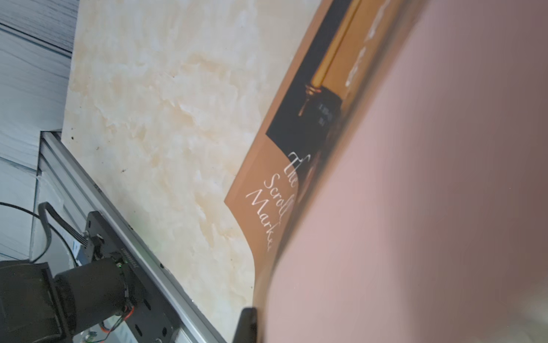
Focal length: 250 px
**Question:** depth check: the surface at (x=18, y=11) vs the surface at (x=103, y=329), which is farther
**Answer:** surface at (x=18, y=11)

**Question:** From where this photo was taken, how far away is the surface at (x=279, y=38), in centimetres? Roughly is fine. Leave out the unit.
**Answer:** 18

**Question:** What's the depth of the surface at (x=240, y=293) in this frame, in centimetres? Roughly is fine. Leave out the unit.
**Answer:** 21

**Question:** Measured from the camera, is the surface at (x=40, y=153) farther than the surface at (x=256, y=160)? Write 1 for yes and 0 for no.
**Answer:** 1

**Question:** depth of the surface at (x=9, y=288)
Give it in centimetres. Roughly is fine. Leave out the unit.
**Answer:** 19

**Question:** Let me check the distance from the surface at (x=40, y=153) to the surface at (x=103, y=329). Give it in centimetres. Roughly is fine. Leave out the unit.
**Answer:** 32

